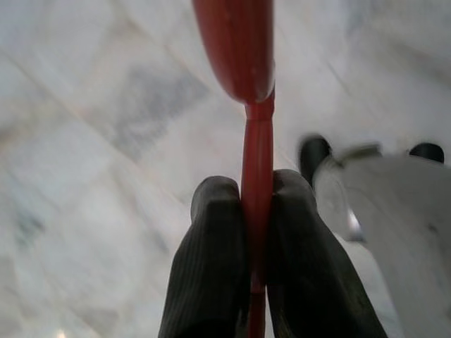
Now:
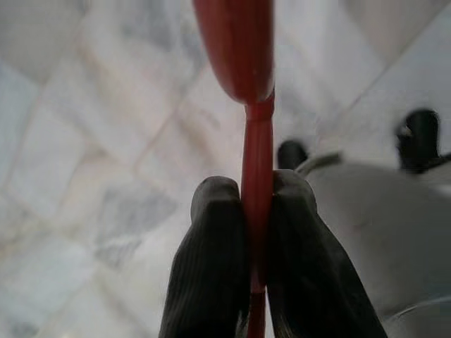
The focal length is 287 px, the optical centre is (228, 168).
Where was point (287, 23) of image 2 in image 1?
out of view
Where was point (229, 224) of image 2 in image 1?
on the gripper
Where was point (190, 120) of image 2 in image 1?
hidden
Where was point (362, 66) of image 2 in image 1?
out of view
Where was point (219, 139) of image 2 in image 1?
hidden
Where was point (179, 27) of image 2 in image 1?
out of view
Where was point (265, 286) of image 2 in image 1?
on the gripper
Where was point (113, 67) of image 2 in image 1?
out of view
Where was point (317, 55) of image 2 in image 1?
out of view
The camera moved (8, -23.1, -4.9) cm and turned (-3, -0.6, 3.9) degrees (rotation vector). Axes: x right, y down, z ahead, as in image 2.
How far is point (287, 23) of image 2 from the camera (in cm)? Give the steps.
Match in image 1: out of view, so can't triangulate
Depth ~ 55.6 cm
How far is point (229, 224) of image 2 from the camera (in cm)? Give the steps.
Match in image 1: it moves with the camera, so can't triangulate
Depth ~ 6.8 cm
